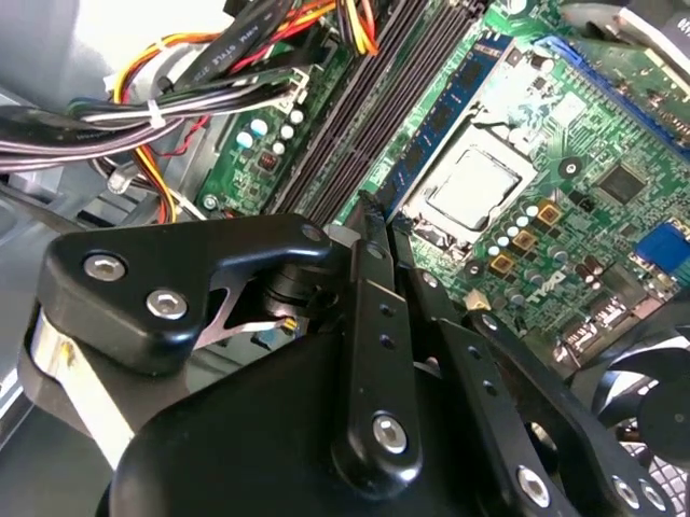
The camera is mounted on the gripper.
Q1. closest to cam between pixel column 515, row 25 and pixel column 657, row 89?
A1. pixel column 657, row 89

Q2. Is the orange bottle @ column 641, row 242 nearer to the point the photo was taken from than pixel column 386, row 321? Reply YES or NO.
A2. not in the image

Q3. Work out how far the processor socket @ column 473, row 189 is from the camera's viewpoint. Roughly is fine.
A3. 218 millimeters

